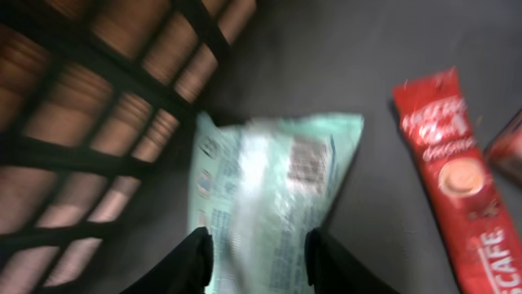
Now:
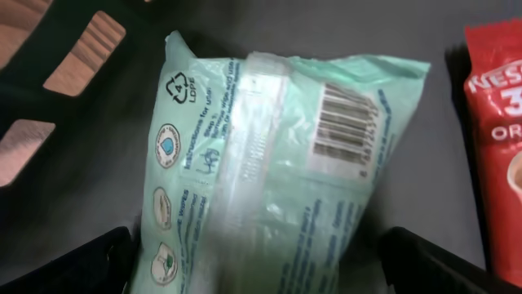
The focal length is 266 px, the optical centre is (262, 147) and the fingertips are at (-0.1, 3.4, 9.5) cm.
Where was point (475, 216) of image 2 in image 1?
[430, 216]
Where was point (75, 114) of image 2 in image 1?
[148, 172]
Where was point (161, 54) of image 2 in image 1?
[194, 125]
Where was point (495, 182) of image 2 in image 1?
[432, 189]
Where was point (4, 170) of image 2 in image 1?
[112, 210]
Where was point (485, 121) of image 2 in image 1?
[417, 148]
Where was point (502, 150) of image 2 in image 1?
[431, 167]
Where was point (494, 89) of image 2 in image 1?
[418, 126]
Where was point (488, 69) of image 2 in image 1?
[412, 113]
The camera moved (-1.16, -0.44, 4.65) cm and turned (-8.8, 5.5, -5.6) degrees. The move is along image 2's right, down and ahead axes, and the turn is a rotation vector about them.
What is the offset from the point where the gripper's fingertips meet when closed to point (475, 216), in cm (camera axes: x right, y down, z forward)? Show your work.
Match in image 1: (430, 216)
Lens distortion: small
Corrected for the turn = (430, 216) rotated by (8.8, -5.5, 5.6) degrees = (387, 185)
Disparity in x = 387 - 475 = -88 px
Pixels from centre = 387 - 262 = 125 px
Depth = (focal length * move right - pixels from centre * move ahead) / disparity = (266 * (-1.16) - 125 * 4.65) / (-88) = (-308.56 - 581.25) / (-88) = -889.81 / (-88) = 10.1 cm
Right of the camera: about 8.3 cm
Down from the camera: about 2.7 cm
Offset = (right, down, depth) - fingertips = (8.3, 2.7, 10.1) - (-0.1, 3.4, 9.5) = (8.4, -0.7, 0.6) cm
Between the fingers? no
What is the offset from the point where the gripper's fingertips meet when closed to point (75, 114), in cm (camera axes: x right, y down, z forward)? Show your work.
Match in image 1: (148, 172)
Lens distortion: small
Corrected for the turn = (148, 172) rotated by (8.8, -5.5, 5.6) degrees = (116, 118)
Disparity in x = 116 - 75 = 41 px
Pixels from centre = 116 - 262 = -146 px
Depth = (focal length * move right - pixels from centre * move ahead) / disparity = (266 * (-1.16) - (-146) * 4.65) / 41 = (-308.56 - (-678.9)) / 41 = 370.34 / 41 = 9.0 cm
Right of the camera = (x - centre x) * depth / focal length = (75 - 262) * 9.0 / 266 = -6.3 cm
Down from the camera = (y - centre y) * depth / focal length = (114 - 147) * 9.0 / 266 = -1.1 cm
Offset = (right, down, depth) - fingertips = (-6.3, -1.1, 9.0) - (-0.1, 3.4, 9.5) = (-6.2, -4.5, -0.5) cm
Between the fingers? no
